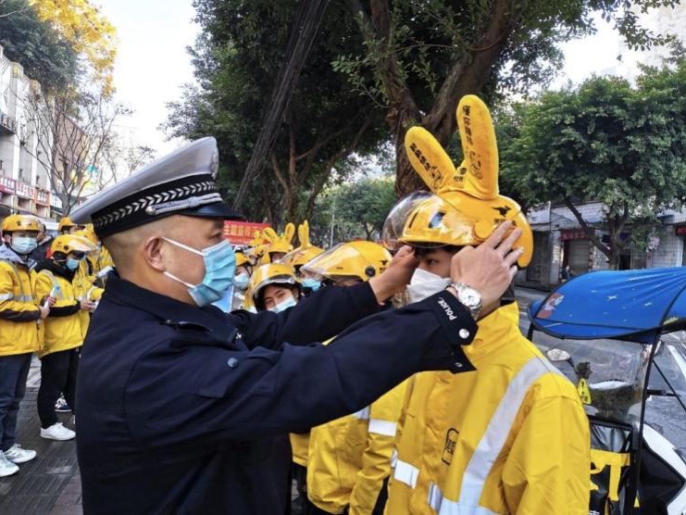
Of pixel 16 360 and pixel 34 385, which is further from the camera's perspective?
pixel 34 385

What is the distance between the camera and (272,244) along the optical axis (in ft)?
28.6

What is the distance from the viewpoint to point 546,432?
4.79 feet

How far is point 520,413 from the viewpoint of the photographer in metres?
1.55

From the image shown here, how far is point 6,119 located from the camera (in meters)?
27.5

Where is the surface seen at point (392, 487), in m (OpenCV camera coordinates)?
(0.19, 0.89, 1.97)

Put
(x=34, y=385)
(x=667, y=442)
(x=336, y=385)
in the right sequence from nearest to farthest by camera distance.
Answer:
(x=336, y=385) → (x=667, y=442) → (x=34, y=385)

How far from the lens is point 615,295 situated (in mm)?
2916

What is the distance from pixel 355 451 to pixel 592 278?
176 cm

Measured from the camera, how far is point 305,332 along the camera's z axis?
6.72ft

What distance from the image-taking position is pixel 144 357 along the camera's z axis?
46.5 inches

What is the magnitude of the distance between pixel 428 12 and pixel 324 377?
15.0 ft

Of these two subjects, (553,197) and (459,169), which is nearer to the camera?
(459,169)

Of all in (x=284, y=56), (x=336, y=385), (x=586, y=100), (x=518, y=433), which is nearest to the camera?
(x=336, y=385)

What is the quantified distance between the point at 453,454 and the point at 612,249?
19.6 meters

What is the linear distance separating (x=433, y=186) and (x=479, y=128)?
47 cm

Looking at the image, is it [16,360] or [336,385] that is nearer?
[336,385]

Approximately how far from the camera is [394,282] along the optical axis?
202cm

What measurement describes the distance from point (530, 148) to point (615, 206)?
3.47m

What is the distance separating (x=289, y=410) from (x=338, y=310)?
0.92 metres

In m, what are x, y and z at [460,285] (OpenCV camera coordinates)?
(0.29, 0.07, 1.27)

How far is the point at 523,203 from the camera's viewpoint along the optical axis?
20726 millimetres

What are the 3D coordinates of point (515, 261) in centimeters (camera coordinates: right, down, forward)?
(47, 1, 139)
